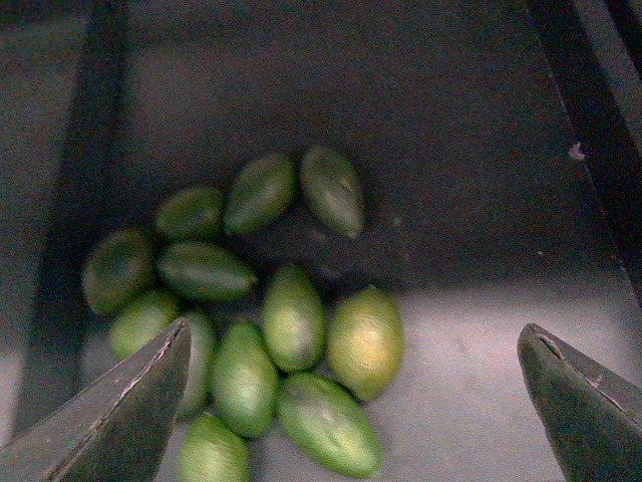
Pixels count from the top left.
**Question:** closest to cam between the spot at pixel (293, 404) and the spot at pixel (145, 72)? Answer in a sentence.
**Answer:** I'd say the spot at pixel (293, 404).

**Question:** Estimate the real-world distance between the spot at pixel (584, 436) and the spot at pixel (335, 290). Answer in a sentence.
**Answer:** My estimate is 12.1 inches.

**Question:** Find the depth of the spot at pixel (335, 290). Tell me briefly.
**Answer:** About 15.1 inches.

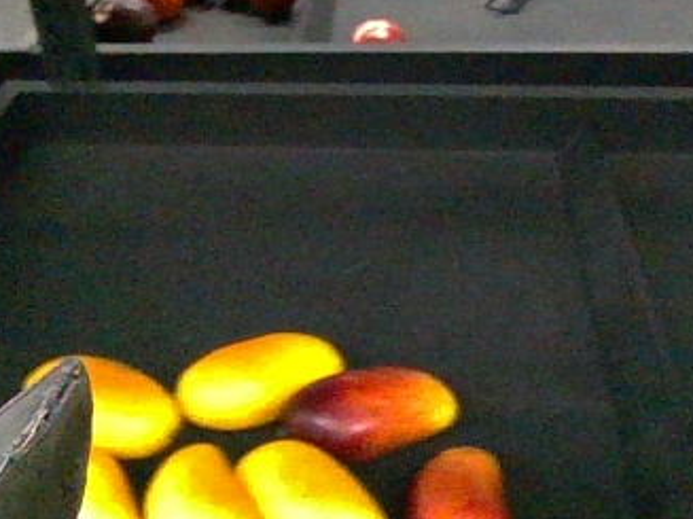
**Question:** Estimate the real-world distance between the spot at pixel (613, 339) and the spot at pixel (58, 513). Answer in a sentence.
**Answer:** My estimate is 24.5 inches.

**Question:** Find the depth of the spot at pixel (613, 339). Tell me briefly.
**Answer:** About 26.1 inches.

